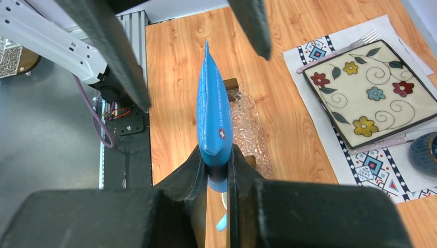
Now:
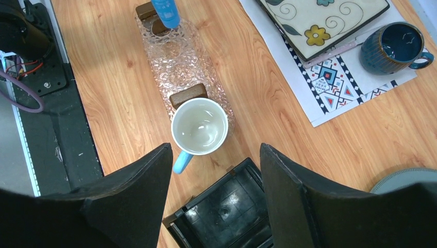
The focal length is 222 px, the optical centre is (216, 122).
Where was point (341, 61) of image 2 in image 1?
[388, 154]
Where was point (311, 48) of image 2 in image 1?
[357, 137]
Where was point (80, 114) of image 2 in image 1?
[147, 156]
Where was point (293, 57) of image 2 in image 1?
[340, 142]
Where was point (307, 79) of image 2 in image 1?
[351, 165]
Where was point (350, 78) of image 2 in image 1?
[397, 172]
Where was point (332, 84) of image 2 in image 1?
[376, 175]
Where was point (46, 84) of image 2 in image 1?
[128, 127]
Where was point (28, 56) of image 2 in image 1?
[121, 103]
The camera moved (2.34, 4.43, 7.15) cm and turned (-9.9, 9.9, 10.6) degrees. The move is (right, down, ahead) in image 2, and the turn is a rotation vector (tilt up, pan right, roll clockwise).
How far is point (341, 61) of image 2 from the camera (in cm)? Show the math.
Same point in image 1: (388, 154)
Lens distortion: small
With the camera's turn undone = (388, 154) rotated by (9.9, -9.9, -10.6) degrees = (333, 89)
Shift in y = 89 - 61 = 28 px
Pixels from centre = 89 - 122 = -33 px
Depth = (focal length × move down - pixels from centre × move ahead) / shift = (222 × 4.43 - (-33) × 7.15) / 28 = (983.46 - (-235.95)) / 28 = 1219.41 / 28 = 43.6 cm
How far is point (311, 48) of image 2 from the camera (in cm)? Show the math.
Same point in image 1: (357, 137)
Lens distortion: small
With the camera's turn undone = (357, 137) rotated by (9.9, -9.9, -10.6) degrees = (306, 78)
Shift in y = 78 - 48 = 30 px
Pixels from centre = 78 - 122 = -44 px
Depth = (focal length × move down - pixels from centre × move ahead) / shift = (222 × 4.43 - (-44) × 7.15) / 30 = (983.46 - (-314.6)) / 30 = 1298.06 / 30 = 43.3 cm
